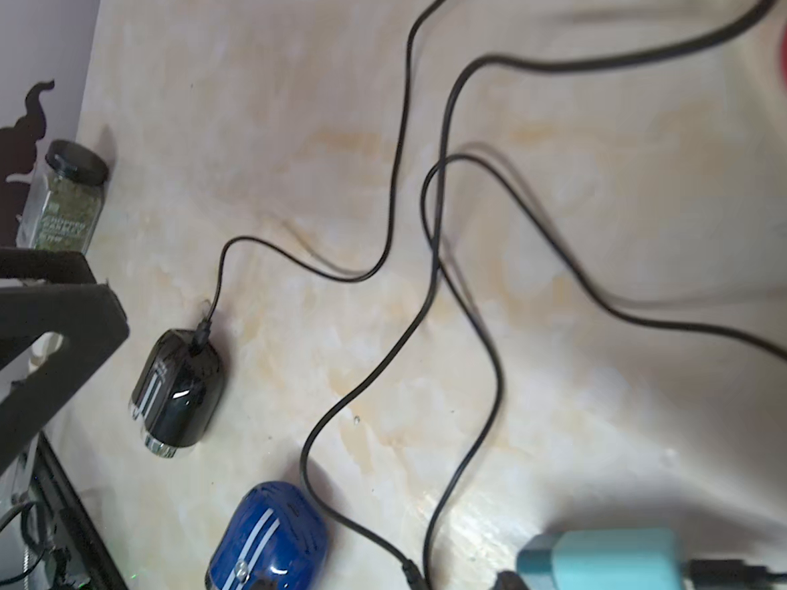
Operator: Which half of the photo, right or left, would you crop off to get rid of the black shaver?
[a] right [b] left
Robot: [b] left
Operator: Is a leftward sweep from the image centre the one that risks meeting the black shaver?
[a] yes [b] no
Robot: [a] yes
